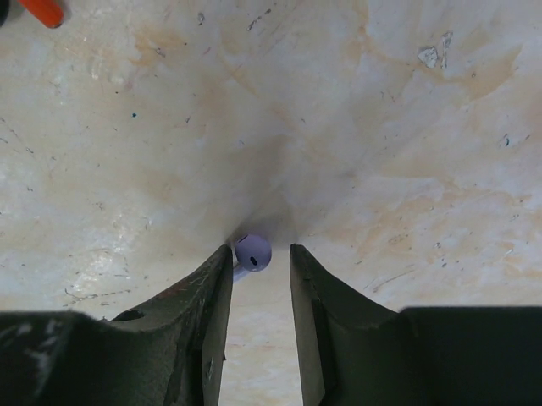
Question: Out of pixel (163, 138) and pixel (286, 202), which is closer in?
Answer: pixel (163, 138)

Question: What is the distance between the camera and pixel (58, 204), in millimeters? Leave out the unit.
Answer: 120

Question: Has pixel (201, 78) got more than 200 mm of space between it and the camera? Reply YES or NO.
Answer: NO

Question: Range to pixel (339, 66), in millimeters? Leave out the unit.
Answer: 106

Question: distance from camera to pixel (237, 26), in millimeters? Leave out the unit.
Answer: 94

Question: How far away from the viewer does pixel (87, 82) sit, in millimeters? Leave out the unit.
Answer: 96

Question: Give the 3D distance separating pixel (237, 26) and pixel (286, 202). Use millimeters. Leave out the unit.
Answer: 68

